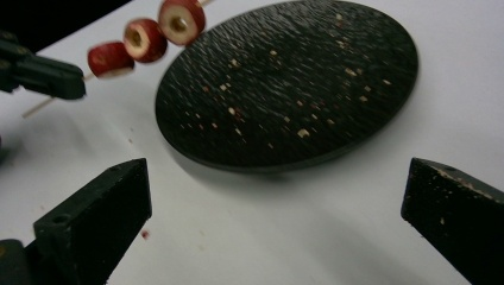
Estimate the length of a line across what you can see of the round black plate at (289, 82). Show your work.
Physical size ≈ 19.8 cm
Edge pixels: (156, 112), (417, 60)
Size in pixels = √((417 − 156)² + (112 − 60)²) = 266 px
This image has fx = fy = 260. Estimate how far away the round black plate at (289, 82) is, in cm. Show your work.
Depth = focal length × physical size / size in pixels = 260 × 19.8 / 266 = 19.4 cm
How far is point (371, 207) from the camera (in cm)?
14.7
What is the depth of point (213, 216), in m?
0.17
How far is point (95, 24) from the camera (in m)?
0.43
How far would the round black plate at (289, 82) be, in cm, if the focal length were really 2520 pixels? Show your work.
Depth = focal length × physical size / size in pixels = 2520 × 19.8 / 266 = 187.6 cm
